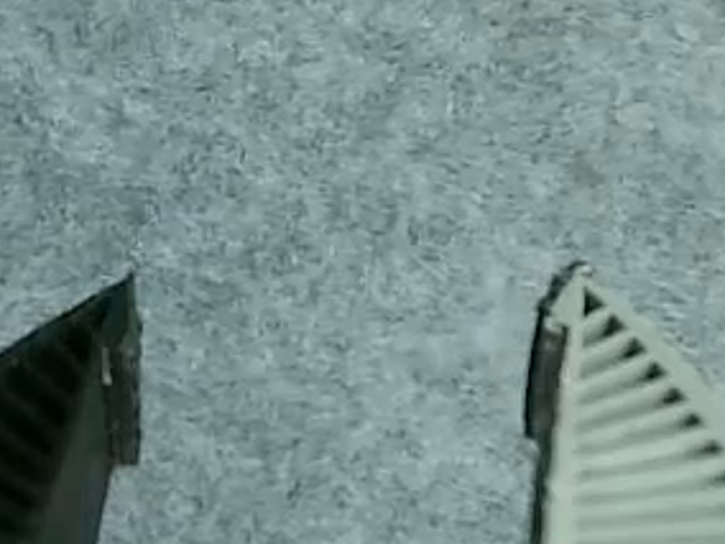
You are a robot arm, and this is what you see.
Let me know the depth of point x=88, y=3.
roughly 7.4 in

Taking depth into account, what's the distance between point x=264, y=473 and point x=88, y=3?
roughly 3.3 in

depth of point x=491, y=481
roughly 8.0 in

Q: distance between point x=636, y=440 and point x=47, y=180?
roughly 4.7 in

